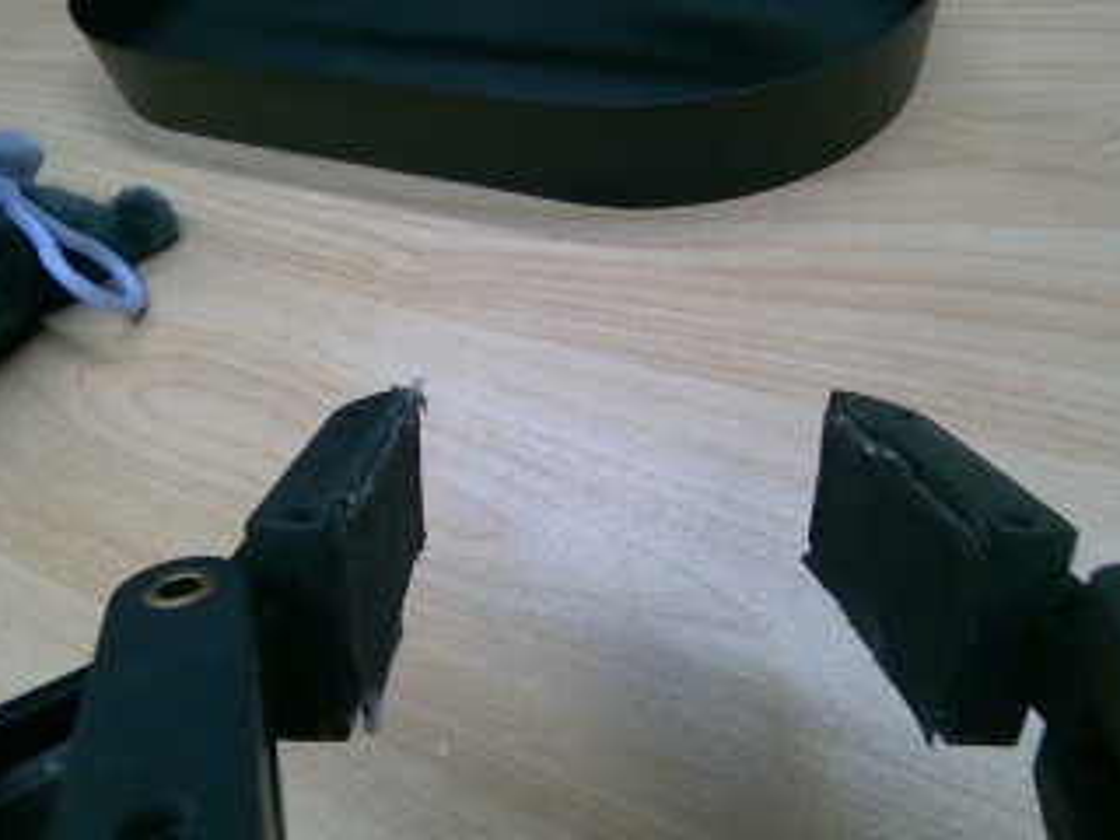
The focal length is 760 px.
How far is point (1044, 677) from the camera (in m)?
0.069
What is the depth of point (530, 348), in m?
0.176
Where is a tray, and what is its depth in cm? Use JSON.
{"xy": [460, 117], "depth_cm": 19.6}
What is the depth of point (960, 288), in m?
0.168
